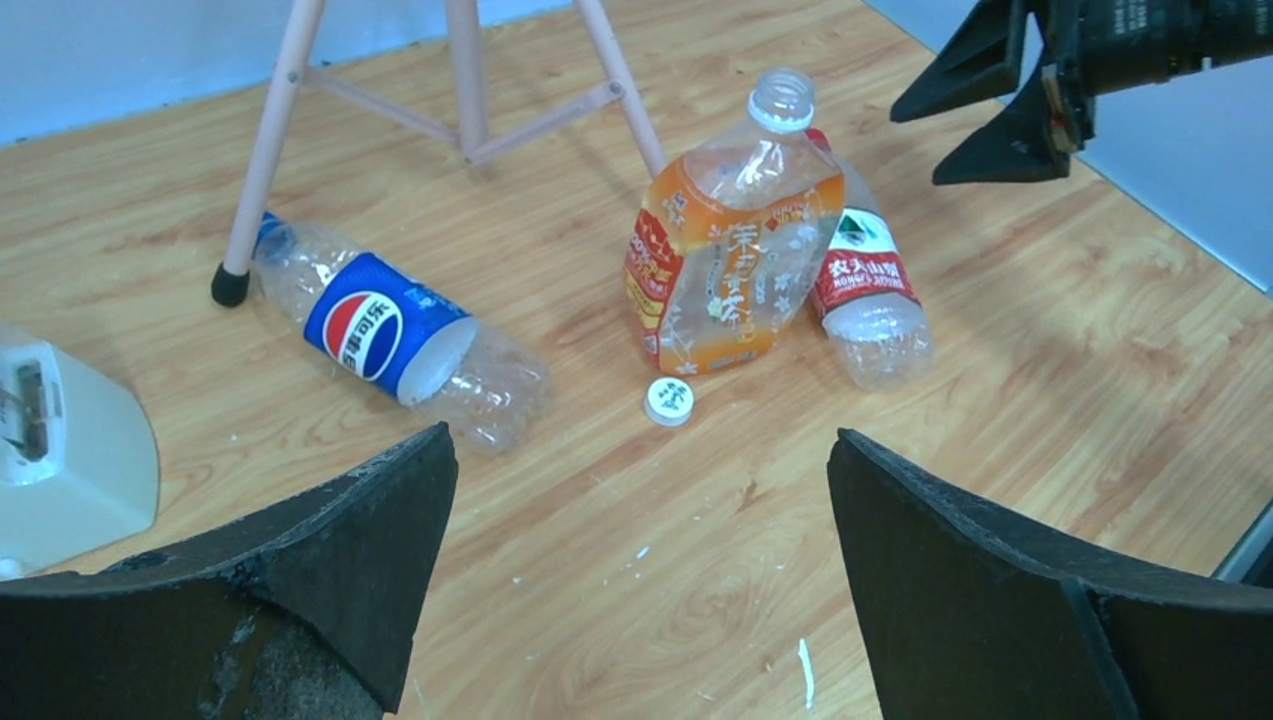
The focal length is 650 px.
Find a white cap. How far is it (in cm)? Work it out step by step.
Pixel: (670, 396)
Endpoints: (668, 377), (668, 425)
Size in pixels = 425 - 377 = 48 px
True size ≈ 3.1 cm
Distance = focal length · true size / size in pixels = 650 · 3.1 / 48 = 42.0 cm
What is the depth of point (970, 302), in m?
0.50
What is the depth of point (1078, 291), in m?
0.53
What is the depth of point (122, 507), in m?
0.32
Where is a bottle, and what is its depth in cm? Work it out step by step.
Pixel: (452, 368)
Endpoints: (363, 378), (421, 284)
Size in pixels = √((421 - 363)² + (378 - 284)²) = 110 px
True size ≈ 6.3 cm
Distance = focal length · true size / size in pixels = 650 · 6.3 / 110 = 37.2 cm
